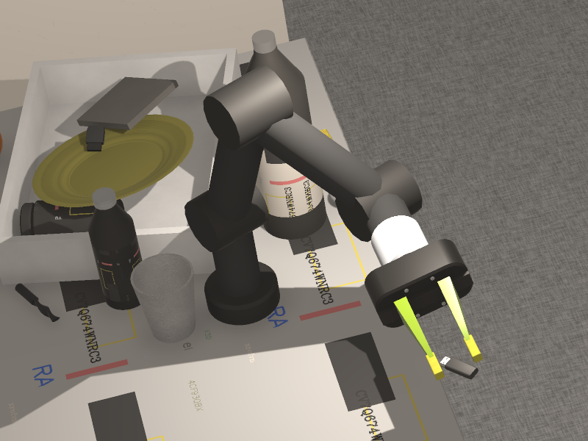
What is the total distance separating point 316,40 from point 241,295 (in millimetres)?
1893

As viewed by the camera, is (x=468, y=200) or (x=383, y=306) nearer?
(x=383, y=306)

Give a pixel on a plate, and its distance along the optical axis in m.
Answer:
(115, 162), 3.538 m

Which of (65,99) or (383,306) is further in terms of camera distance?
(65,99)

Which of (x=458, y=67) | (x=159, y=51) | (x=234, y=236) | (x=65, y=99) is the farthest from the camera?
(x=458, y=67)

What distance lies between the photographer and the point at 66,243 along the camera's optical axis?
11.193 feet

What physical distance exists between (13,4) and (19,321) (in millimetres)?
763

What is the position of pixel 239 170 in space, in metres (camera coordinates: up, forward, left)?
(0.061, 3.133, 0.066)

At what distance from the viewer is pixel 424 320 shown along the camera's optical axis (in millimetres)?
4499

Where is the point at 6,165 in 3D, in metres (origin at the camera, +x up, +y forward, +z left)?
(0.079, 3.665, 0.413)

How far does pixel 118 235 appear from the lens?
3.318 metres

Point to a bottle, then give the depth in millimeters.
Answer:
(114, 249), 3328 millimeters

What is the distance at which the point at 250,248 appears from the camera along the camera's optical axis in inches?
129.76

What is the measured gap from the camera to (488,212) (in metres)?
4.695

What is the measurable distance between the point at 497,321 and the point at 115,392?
1.331 metres

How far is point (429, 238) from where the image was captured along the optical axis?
4.663 m

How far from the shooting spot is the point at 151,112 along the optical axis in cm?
371.0

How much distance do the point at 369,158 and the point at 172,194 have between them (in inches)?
52.65

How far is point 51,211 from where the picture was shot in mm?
3467
